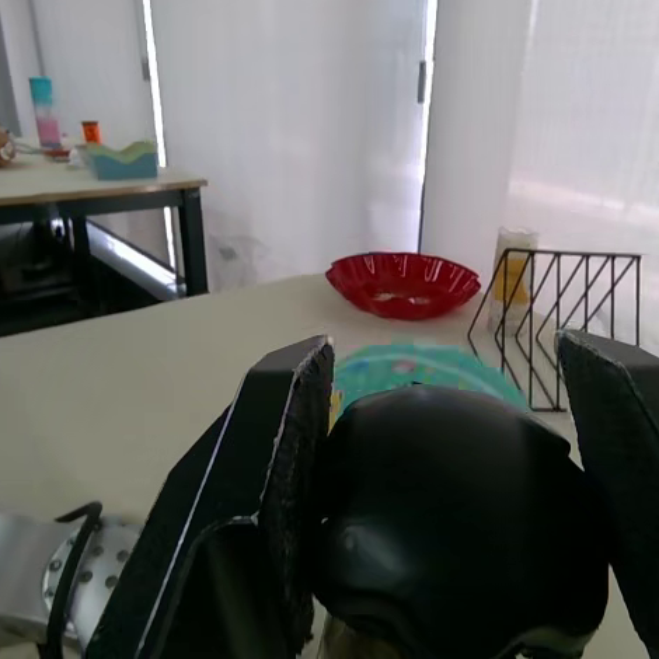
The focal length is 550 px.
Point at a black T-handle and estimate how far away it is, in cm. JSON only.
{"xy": [454, 504], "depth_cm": 7.0}
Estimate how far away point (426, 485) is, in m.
0.072
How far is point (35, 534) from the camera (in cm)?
27.8
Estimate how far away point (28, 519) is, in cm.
27.9
